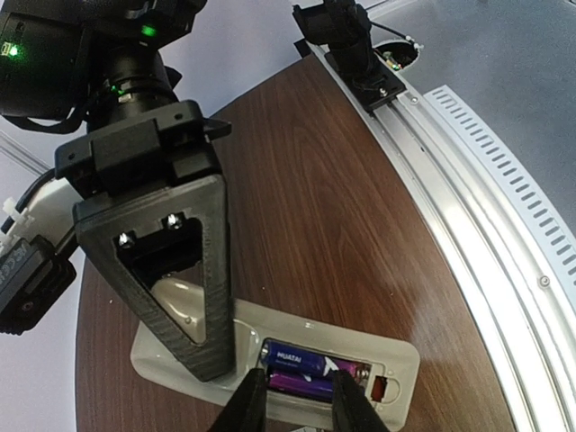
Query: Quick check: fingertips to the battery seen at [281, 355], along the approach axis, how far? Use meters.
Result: About 0.02 m, forward only.
